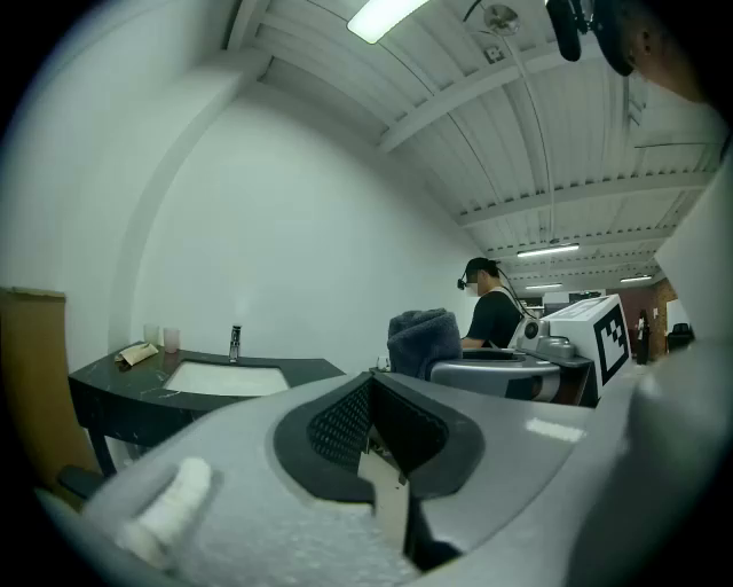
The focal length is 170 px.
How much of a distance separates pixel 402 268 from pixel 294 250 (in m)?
0.890

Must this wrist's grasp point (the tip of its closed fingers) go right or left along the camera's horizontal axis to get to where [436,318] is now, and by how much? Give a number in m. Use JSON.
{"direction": "right", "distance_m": 0.047}

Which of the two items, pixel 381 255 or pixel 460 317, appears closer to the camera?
pixel 381 255

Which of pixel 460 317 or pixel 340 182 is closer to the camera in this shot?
pixel 340 182

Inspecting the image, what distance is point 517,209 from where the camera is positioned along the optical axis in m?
1.698

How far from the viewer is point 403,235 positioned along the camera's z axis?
1499mm

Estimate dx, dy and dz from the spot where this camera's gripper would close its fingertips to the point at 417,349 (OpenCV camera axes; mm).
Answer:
(32, -7, 22)

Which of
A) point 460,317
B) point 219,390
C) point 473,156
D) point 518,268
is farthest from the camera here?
point 518,268

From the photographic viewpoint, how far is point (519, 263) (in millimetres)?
3105

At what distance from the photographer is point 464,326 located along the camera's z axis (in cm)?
224.3

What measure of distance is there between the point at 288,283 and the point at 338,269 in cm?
32.8

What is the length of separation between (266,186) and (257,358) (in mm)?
939

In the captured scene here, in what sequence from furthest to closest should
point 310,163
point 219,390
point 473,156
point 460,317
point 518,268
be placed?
point 518,268 → point 460,317 → point 473,156 → point 310,163 → point 219,390

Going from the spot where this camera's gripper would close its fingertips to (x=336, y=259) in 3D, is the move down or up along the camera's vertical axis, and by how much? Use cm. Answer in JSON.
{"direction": "up", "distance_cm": 25.4}

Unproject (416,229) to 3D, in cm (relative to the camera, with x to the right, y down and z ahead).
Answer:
(48.0, -60.9, 162.9)

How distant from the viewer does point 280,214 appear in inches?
34.12

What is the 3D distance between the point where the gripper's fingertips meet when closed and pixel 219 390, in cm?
66.4

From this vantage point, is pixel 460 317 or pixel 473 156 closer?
pixel 473 156

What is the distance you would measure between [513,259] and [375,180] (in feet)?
11.484

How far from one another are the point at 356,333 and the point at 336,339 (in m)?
0.158

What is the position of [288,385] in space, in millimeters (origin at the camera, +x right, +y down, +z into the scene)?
(-314, 373, 594)

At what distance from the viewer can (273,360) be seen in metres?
0.775

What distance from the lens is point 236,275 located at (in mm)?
728

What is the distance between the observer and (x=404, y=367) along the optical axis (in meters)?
0.133

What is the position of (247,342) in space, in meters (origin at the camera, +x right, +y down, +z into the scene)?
(-0.594, 0.254, 0.738)

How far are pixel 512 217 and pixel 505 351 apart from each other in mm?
2992

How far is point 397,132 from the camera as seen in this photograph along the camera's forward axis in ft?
3.981
